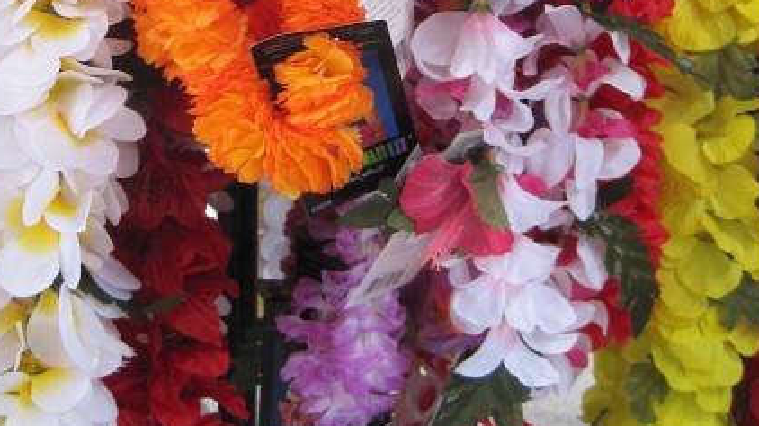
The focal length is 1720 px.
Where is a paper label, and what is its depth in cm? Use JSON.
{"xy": [373, 128], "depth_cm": 90.6}
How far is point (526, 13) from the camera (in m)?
0.913
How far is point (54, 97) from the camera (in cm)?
81.6
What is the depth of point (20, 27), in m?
0.797
